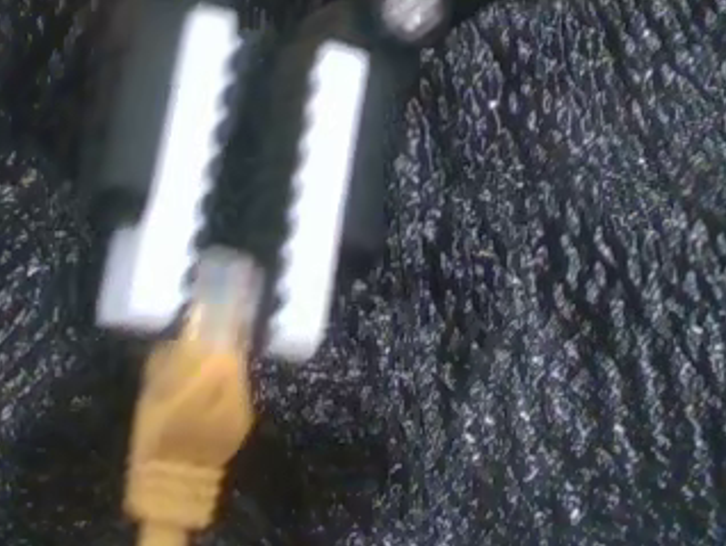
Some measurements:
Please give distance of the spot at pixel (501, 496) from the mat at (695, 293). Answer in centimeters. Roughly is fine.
10 centimeters.
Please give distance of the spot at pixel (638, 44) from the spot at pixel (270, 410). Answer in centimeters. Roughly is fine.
19 centimeters.
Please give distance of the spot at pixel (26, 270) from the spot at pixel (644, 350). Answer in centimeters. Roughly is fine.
21 centimeters.
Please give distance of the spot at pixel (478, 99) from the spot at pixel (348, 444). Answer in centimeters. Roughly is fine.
13 centimeters.
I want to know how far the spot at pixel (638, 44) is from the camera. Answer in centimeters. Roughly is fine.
51 centimeters.
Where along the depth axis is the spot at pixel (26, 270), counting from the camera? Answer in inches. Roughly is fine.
18 inches.
